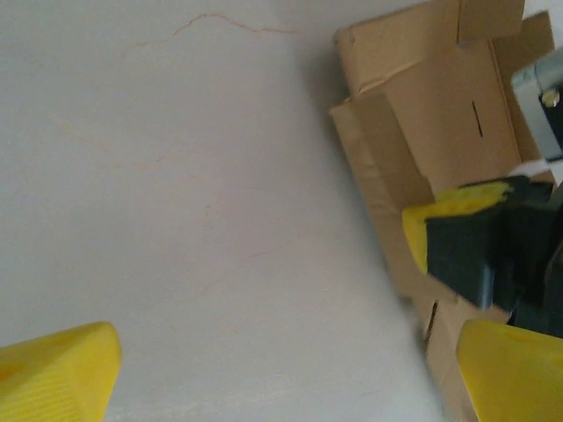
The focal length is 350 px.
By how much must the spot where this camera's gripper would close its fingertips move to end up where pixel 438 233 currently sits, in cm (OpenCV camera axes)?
(8.2, -2.3, 9.1)

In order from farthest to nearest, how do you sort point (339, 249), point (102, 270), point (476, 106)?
point (476, 106)
point (339, 249)
point (102, 270)

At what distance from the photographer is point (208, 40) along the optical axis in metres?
0.231

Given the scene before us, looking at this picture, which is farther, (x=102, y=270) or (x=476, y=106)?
(x=476, y=106)

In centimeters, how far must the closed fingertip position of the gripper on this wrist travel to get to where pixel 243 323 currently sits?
15.1

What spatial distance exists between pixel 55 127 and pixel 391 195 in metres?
0.203

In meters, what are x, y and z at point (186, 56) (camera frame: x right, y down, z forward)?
(-0.062, -0.100, 0.224)

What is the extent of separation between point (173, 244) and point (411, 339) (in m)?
0.226

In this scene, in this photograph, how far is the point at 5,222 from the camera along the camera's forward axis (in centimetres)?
17.8

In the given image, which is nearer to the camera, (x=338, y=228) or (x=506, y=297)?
(x=506, y=297)

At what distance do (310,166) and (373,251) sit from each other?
0.301ft

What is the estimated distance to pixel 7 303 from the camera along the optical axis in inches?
6.97

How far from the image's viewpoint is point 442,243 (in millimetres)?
184

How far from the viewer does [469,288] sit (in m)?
0.182

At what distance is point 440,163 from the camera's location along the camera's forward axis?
0.327 m

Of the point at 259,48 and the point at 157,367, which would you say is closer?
the point at 157,367

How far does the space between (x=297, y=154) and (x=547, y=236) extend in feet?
0.529

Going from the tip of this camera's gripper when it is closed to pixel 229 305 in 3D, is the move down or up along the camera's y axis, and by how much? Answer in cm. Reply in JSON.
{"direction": "down", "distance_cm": 2.9}

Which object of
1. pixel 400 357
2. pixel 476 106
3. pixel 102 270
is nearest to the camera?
pixel 102 270

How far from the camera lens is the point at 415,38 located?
0.948 feet

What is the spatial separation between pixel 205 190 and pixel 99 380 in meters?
0.152

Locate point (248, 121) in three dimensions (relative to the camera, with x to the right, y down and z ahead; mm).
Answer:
(-23, -62, 243)

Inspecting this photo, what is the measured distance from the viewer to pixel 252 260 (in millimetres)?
240

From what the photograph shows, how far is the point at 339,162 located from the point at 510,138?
0.239 m

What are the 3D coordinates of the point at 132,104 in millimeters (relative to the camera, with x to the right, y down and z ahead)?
(-90, -64, 208)

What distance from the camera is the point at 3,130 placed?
0.586 feet

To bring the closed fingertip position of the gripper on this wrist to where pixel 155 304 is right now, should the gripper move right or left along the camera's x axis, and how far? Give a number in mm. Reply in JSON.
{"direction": "left", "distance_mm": 79}
